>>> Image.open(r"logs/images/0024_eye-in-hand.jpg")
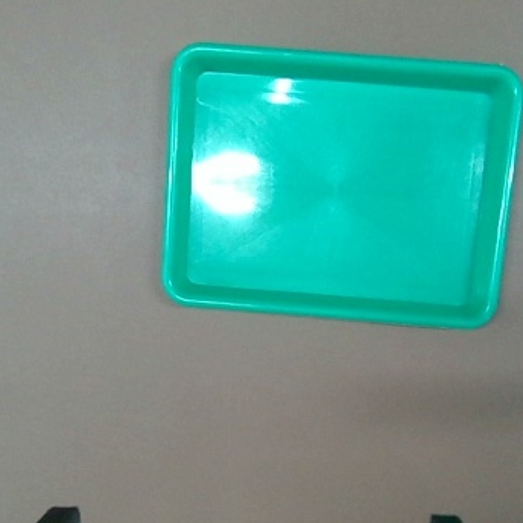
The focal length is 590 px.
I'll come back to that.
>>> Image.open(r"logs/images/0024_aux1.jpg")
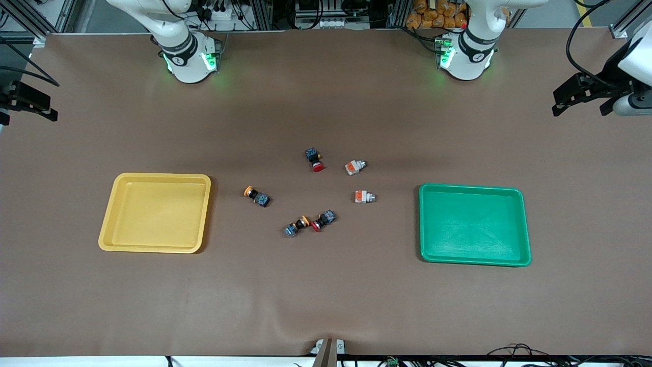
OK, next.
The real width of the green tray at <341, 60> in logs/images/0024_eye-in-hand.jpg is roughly 33.6 centimeters.
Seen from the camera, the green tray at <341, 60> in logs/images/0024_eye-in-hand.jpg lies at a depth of 55.7 centimeters.
